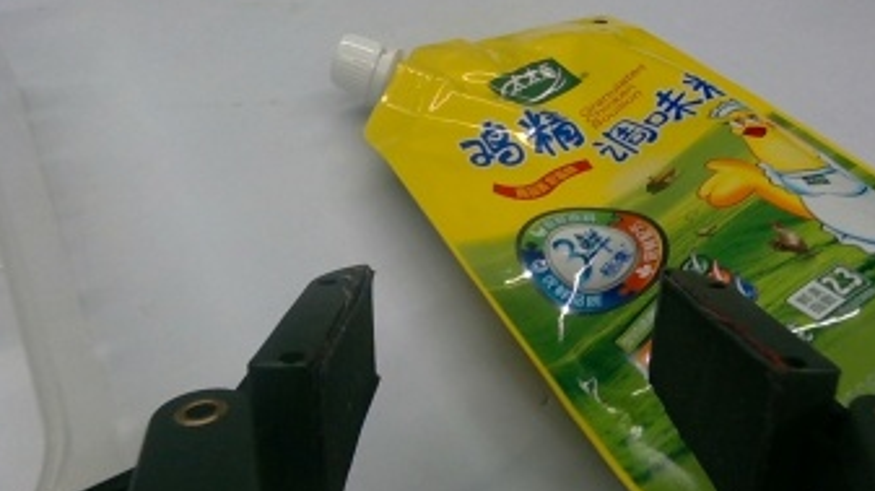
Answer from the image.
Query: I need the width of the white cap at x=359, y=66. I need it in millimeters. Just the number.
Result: 21
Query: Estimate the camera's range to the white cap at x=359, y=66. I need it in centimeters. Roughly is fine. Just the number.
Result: 20
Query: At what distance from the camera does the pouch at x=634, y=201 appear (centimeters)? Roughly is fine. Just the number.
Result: 17
